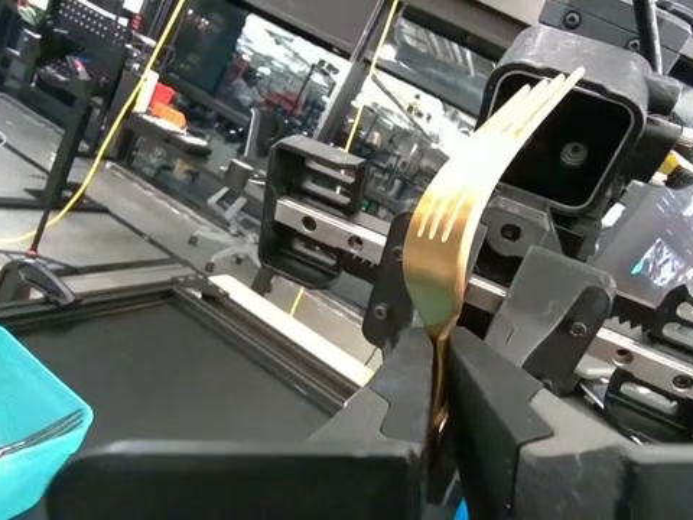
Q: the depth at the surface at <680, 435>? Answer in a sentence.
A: Judging by eye, the surface at <680, 435> is 16.0 centimeters from the camera.
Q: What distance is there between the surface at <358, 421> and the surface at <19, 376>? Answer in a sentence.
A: The Euclidean distance from the surface at <358, 421> to the surface at <19, 376> measures 36.8 centimeters.
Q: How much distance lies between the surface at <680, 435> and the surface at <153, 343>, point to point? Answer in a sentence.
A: Going straight from the surface at <680, 435> to the surface at <153, 343> covers 50.5 centimeters.
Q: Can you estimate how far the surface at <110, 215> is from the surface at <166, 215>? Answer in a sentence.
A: The surface at <166, 215> and the surface at <110, 215> sit about 49.6 centimeters from each other.
